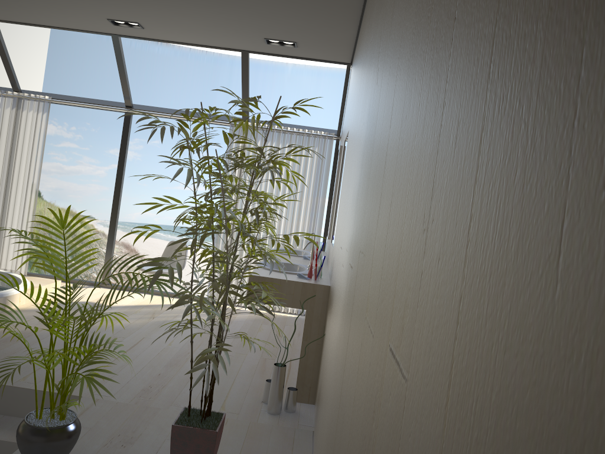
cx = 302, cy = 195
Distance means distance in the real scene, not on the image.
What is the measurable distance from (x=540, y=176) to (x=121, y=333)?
453 cm

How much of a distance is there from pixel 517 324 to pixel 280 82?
16459mm

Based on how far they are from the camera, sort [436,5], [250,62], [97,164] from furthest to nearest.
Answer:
1. [250,62]
2. [97,164]
3. [436,5]

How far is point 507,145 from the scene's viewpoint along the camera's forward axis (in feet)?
1.33

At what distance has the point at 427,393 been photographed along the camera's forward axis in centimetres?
55

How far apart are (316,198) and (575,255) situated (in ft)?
18.5

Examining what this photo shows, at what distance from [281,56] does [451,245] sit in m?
5.08

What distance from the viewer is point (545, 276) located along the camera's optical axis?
310mm

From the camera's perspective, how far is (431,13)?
0.84m

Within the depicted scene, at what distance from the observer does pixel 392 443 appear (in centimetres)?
69

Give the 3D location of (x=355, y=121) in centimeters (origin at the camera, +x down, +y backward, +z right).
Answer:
(-42, -296, 30)

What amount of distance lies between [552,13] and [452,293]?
0.27m

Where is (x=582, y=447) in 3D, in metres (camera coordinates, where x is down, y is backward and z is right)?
(0.12, -0.25, 0.13)

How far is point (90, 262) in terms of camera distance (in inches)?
605

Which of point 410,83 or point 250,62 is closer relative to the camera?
point 410,83

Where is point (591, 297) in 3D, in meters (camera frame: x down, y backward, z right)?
(0.05, -0.26, 0.14)

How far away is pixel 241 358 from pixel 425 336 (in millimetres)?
3768

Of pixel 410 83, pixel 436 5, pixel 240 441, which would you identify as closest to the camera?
pixel 436 5

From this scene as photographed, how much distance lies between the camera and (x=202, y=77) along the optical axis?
1624 cm

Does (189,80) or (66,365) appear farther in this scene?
(189,80)

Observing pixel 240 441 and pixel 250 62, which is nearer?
pixel 240 441

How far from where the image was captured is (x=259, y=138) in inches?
233

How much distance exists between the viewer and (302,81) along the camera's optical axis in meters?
16.3
